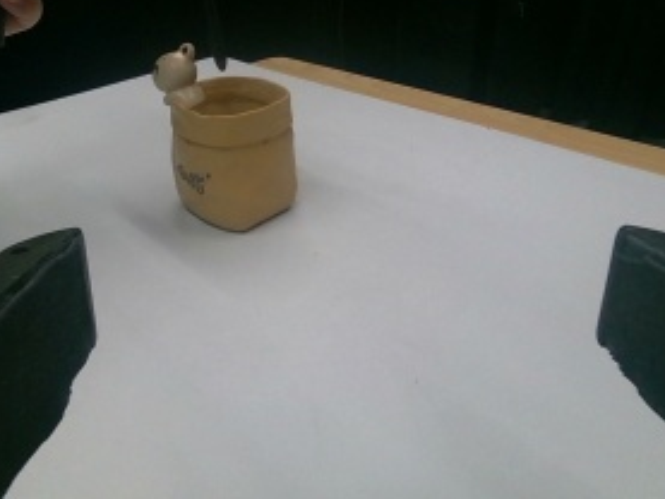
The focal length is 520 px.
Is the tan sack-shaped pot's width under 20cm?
Yes.

